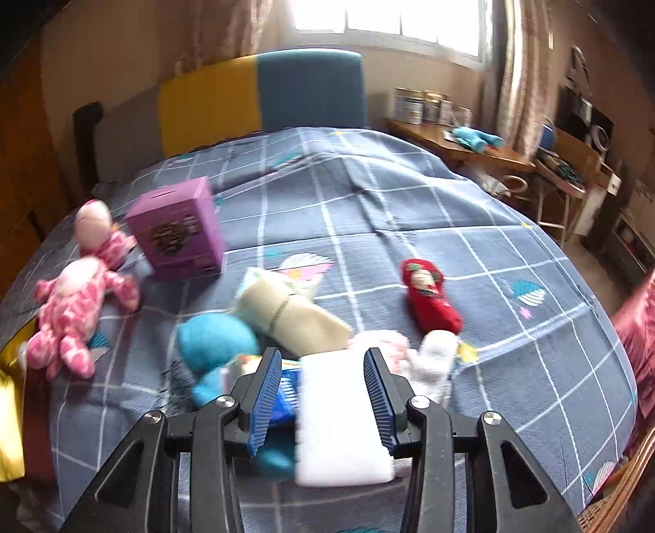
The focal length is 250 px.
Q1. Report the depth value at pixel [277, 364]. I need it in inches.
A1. Pixel [277, 364] sits about 4.3 in away.

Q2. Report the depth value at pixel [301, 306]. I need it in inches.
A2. Pixel [301, 306] sits about 8.7 in away.

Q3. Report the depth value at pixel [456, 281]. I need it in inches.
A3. Pixel [456, 281] sits about 11.4 in away.

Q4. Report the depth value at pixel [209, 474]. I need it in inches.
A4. Pixel [209, 474] sits about 1.7 in away.

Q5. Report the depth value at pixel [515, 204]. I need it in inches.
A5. Pixel [515, 204] sits about 32.5 in away.

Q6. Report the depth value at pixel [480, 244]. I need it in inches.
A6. Pixel [480, 244] sits about 13.4 in away.

